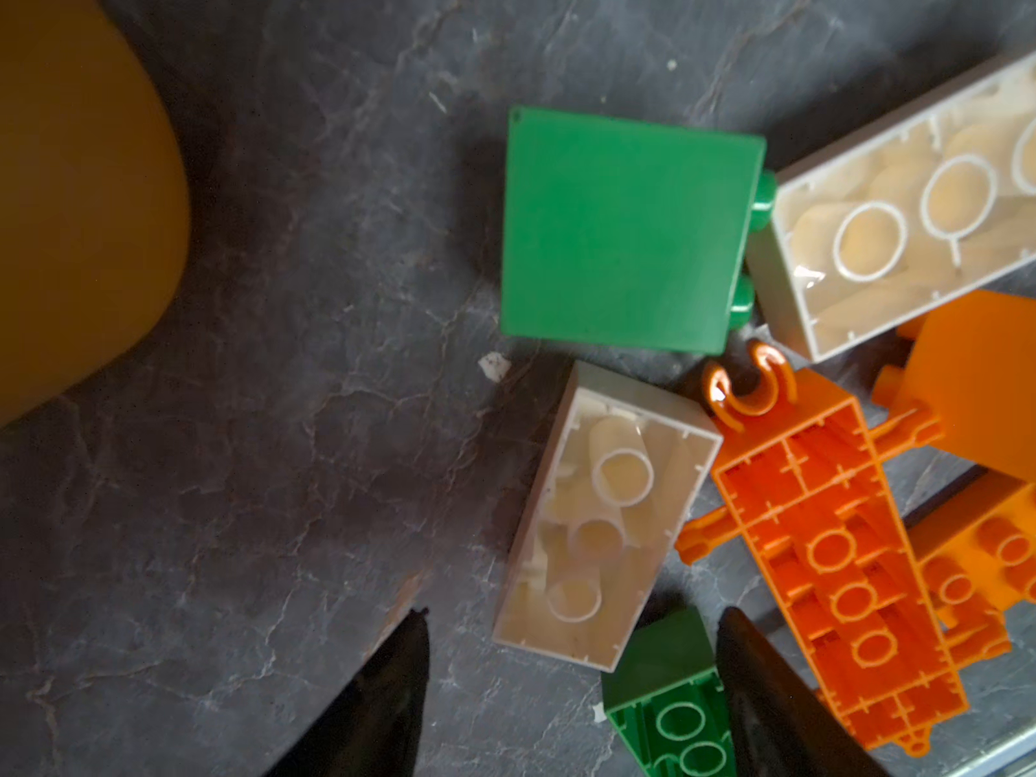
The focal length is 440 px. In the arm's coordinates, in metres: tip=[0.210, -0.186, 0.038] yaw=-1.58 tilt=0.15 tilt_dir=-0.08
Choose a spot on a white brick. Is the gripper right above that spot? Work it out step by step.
White brick: pixel (607, 510)
Spot straight below the gripper: (573, 602)
Offset right in the picture: about 0.008 m
Offset up in the picture: about 0.024 m
Picture right, in the arm's axes = (cos(yaw), sin(yaw)) = (cos(-1.58), sin(-1.58)) = (-0.009, -1.000)
Picture up, in the arm's axes = (-sin(yaw), cos(yaw)) = (1.000, -0.009)
Move = offset right * picture right + offset up * picture up = 0.008 * (-0.009, -1.000) + 0.024 * (1.000, -0.009) = (0.024, -0.008) m
Goal = tip + move = (0.210, -0.186) + (0.024, -0.008) = (0.234, -0.194) m
Distance to move = sqrt(0.024^2 + (-0.008)^2) = 0.025 m
Lined up (within 0.02 m)? 0.025 >= 0.02, so no
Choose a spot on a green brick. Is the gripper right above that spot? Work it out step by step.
Green brick: pixel (670, 679)
Spot straight below the gripper: (573, 602)
Offset right in the picture: about 0.025 m
Offset up in the picture: about -0.024 m
Picture right, in the arm's axes = (cos(yaw), sin(yaw)) = (cos(-1.58), sin(-1.58)) = (-0.009, -1.000)
Picture up, in the arm's axes = (-sin(yaw), cos(yaw)) = (1.000, -0.009)
Move = offset right * picture right + offset up * picture up = 0.025 * (-0.009, -1.000) + (-0.024) * (1.000, -0.009) = (-0.024, -0.025) m
Goal = tip + move = (0.210, -0.186) + (-0.024, -0.025) = (0.186, -0.211) m
Distance to move = sqrt((-0.024)^2 + (-0.025)^2) = 0.035 m
Lined up (within 0.02 m)? 0.035 >= 0.02, so no
